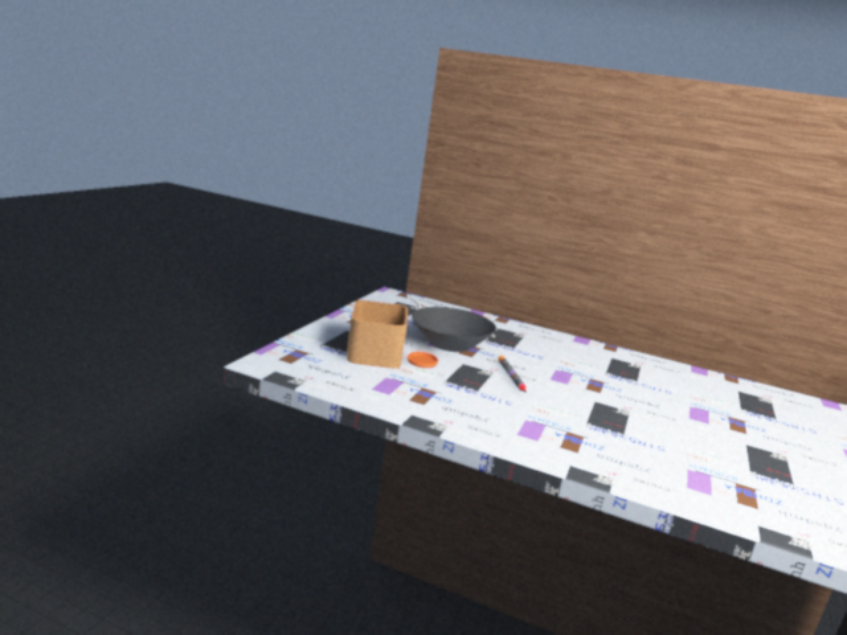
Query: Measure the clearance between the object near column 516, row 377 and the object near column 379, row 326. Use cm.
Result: 16.1
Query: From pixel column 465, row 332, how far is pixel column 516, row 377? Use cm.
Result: 18.8
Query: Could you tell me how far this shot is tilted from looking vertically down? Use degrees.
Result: 71
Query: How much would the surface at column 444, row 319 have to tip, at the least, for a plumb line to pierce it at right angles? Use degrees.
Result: 47
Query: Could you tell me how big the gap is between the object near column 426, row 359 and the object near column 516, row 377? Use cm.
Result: 10.7
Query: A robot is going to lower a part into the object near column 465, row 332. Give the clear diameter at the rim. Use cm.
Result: 14.4
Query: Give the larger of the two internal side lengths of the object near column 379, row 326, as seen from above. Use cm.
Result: 10.1
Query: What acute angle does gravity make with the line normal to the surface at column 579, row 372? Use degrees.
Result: 0
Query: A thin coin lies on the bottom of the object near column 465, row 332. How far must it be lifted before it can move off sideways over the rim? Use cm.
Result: 3.8
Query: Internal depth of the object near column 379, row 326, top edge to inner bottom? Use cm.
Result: 6.8
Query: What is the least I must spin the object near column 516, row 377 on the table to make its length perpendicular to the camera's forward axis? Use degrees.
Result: 79
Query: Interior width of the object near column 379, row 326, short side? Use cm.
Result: 8.1
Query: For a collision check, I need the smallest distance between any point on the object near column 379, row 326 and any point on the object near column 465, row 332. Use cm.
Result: 2.0
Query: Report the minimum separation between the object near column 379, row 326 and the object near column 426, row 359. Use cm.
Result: 0.8
